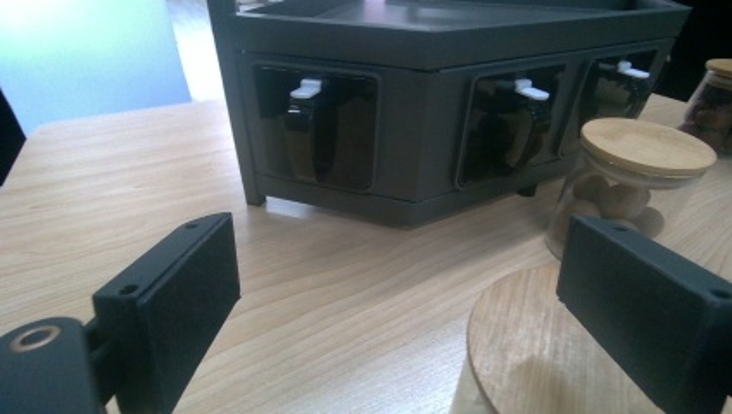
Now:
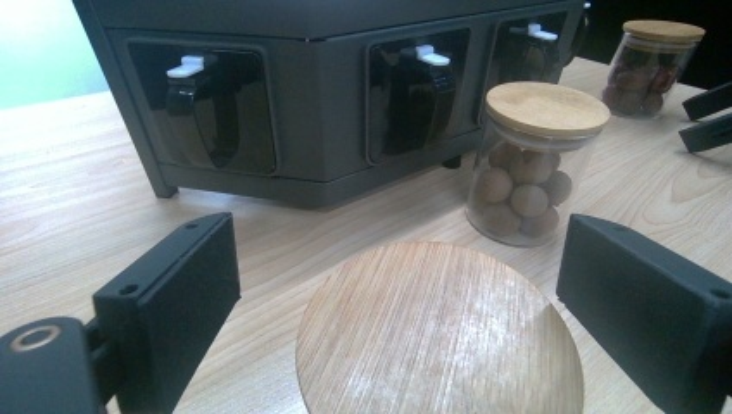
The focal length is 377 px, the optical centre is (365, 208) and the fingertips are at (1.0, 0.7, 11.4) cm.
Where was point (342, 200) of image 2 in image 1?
[425, 221]
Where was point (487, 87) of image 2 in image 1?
[577, 120]
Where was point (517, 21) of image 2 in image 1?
[608, 58]
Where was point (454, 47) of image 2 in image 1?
[551, 82]
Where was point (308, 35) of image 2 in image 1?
[423, 66]
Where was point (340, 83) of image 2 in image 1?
[443, 111]
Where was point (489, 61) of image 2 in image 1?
[577, 95]
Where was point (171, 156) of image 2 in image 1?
[270, 167]
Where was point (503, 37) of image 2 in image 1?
[593, 73]
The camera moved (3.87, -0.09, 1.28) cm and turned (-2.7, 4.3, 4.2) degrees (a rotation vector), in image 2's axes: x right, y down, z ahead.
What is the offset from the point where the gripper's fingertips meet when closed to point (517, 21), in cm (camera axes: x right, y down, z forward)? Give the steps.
In image 1: (608, 58)
Lens distortion: small
With the camera's turn undone = (608, 58) rotated by (2.7, -4.3, -4.2) degrees = (562, 28)
Shift in x = 562 - 517 = 45 px
Pixels from centre = 562 - 365 = 197 px
Depth = (focal length * move right - pixels from centre * move ahead) / shift = (377 * 3.87 - 197 * 1.28) / 45 = (1458.99 - 252.16) / 45 = 1206.83 / 45 = 26.8 cm
Right of the camera ~ 10.9 cm
Down from the camera ~ -13.4 cm
From the fingertips = (right, down, depth) - fingertips = (10.9, -13.4, 26.8) - (1.0, 0.7, 11.4) = (9.9, -14.1, 15.4) cm
Would the fingertips close on that exact spot? no
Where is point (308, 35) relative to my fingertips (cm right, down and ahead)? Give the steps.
In image 1: (423, 66)
Lens distortion: small
With the camera's turn undone = (423, 66) rotated by (2.7, -4.3, -4.2) degrees = (384, 44)
Shift in x = 384 - 308 = 76 px
Pixels from centre = 384 - 365 = 19 px
Depth = (focal length * move right - pixels from centre * move ahead) / shift = (377 * 3.87 - 19 * 1.28) / 76 = (1458.99 - 24.32) / 76 = 1434.67 / 76 = 18.9 cm
Right of the camera = (x - centre x) * depth / focal length = (308 - 365) * 18.9 / 377 = -2.9 cm
Down from the camera = (y - centre y) * depth / focal length = (35 - 208) * 18.9 / 377 = -8.7 cm
From the fingertips = (right, down, depth) - fingertips = (-2.9, -8.7, 18.9) - (1.0, 0.7, 11.4) = (-3.9, -9.4, 7.5) cm
Would the fingertips close on that exact spot? no
